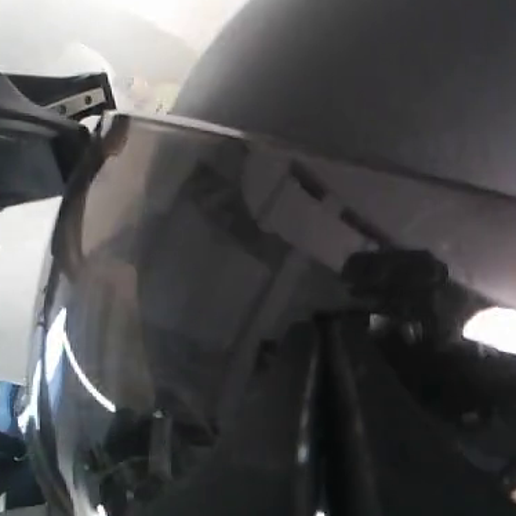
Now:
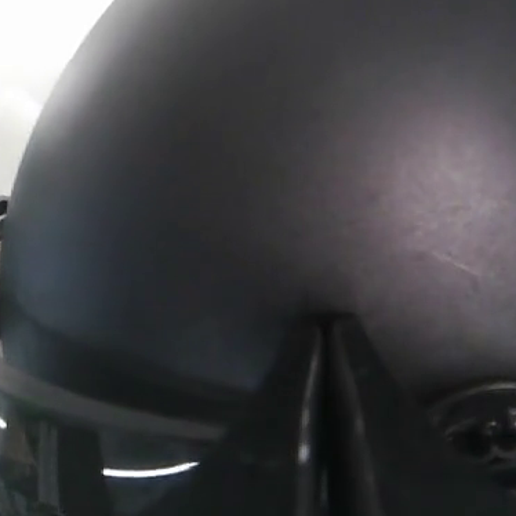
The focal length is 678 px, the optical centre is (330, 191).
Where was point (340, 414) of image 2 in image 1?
on the gripper
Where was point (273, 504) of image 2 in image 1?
on the gripper
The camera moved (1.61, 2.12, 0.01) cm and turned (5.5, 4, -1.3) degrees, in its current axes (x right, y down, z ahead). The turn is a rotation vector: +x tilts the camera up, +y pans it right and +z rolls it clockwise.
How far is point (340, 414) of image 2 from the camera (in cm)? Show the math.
Same point in image 1: it moves with the camera, so can't triangulate
Estimated depth ~ 9.1 cm
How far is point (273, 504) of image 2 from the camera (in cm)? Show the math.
Same point in image 1: it moves with the camera, so can't triangulate
Estimated depth ~ 6.6 cm
